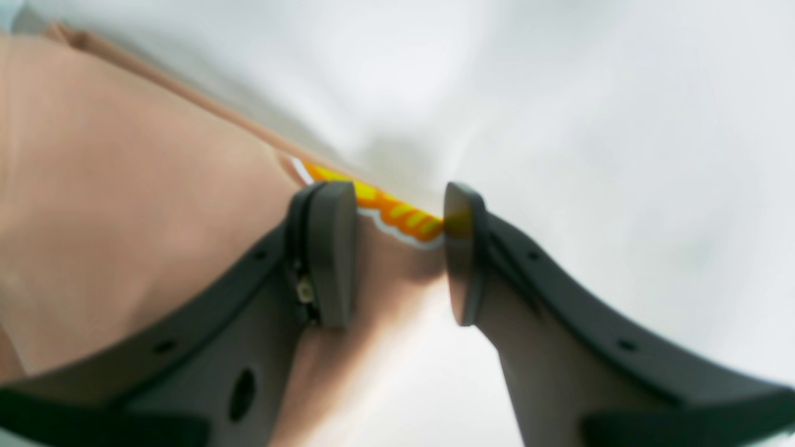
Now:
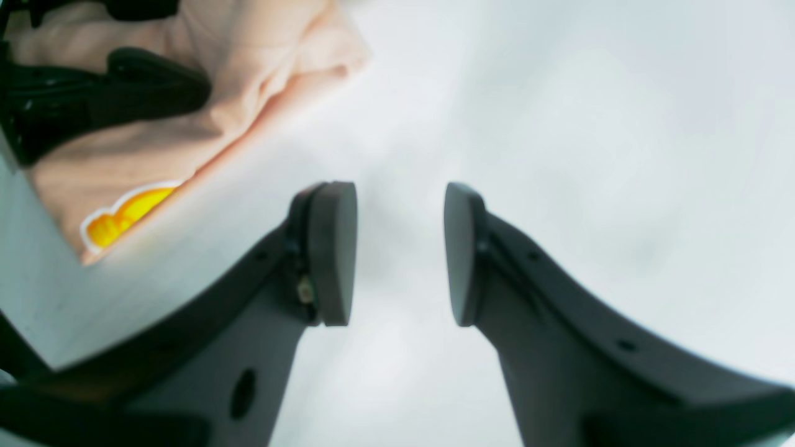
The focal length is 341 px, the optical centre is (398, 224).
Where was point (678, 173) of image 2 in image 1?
[563, 250]
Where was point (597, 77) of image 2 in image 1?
[478, 124]
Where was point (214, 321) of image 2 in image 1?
on the gripper
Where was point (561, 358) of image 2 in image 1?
on the gripper
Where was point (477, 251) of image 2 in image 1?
on the gripper
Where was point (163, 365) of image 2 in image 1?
on the gripper
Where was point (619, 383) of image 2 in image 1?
on the gripper
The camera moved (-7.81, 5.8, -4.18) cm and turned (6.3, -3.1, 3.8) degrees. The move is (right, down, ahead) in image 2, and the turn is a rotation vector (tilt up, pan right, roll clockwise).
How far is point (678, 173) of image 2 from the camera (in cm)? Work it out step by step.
Same point in image 1: (563, 250)
Lens distortion: small
Corrected for the turn = (563, 250) rotated by (-6.3, 3.1, -3.8) degrees = (591, 277)
Disparity in y = 277 − 173 = 104 px
Pixels from centre = 277 − 224 = 53 px
Depth = (focal length × move down − pixels from centre × move ahead) / disparity = (341 × 5.8 − 53 × (-4.18)) / 104 = (1977.8 − (-221.54)) / 104 = 2199.34 / 104 = 21.1 cm
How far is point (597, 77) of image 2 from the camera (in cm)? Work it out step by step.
Same point in image 1: (478, 124)
Lens distortion: small
Corrected for the turn = (478, 124) rotated by (-6.3, 3.1, -3.8) degrees = (490, 157)
Disparity in x = 490 − 597 = -107 px
Pixels from centre = 490 − 398 = 92 px
Depth = (focal length × move right − pixels from centre × move ahead) / disparity = (341 × (-7.81) − 92 × (-4.18)) / (-107) = (-2663.21 − (-384.56)) / (-107) = -2278.65 / (-107) = 21.3 cm
